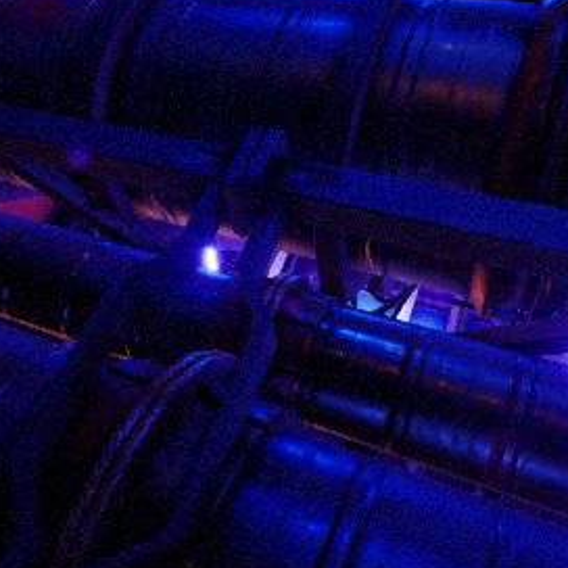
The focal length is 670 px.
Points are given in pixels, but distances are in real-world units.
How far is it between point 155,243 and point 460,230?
2.40 meters

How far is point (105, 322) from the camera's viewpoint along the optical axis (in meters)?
2.61

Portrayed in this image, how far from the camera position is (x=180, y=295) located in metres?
3.80

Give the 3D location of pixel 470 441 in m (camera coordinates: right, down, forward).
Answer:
(0.85, 0.73, 3.34)

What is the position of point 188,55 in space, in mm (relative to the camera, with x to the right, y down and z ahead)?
(-572, -1352, 3810)

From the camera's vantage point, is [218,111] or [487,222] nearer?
[487,222]

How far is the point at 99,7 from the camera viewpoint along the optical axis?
4.08m

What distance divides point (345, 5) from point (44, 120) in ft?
5.92

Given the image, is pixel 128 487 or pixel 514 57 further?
pixel 514 57

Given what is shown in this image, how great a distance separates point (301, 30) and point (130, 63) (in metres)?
1.05

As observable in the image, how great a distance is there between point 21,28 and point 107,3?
0.62 meters

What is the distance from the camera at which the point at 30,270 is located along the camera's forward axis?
405cm

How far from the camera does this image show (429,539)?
2.39 m

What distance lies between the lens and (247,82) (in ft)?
12.1

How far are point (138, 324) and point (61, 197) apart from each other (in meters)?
1.05

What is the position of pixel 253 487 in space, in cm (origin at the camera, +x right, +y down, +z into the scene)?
(-13, 74, 250)

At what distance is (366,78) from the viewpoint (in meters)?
3.34

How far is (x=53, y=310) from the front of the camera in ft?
13.2

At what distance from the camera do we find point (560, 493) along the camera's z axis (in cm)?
328

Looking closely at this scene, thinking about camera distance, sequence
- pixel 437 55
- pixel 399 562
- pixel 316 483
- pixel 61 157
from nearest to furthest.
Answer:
pixel 399 562 → pixel 316 483 → pixel 61 157 → pixel 437 55

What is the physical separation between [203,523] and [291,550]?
307 millimetres

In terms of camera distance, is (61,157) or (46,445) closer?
(46,445)

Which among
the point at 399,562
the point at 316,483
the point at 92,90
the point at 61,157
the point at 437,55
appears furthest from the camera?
the point at 92,90
